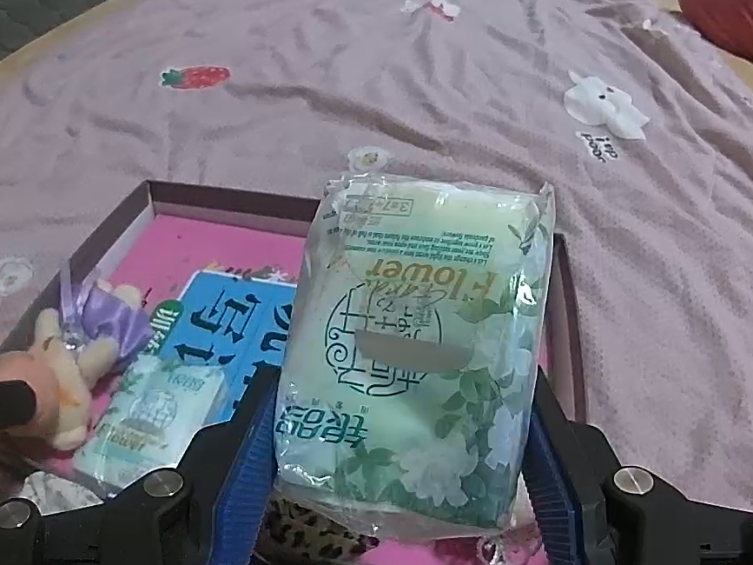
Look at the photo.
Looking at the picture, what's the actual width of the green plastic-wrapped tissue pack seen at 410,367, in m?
It's about 0.050 meters across.
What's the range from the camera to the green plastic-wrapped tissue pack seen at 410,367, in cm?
Close to 10.3 centimeters.
